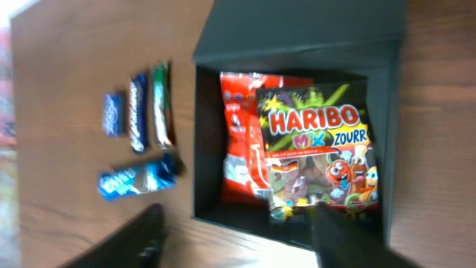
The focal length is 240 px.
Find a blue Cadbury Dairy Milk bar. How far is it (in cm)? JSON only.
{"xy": [137, 94], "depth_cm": 40.9}
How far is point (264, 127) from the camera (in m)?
0.254
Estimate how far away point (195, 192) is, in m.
0.281
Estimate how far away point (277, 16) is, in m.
0.233
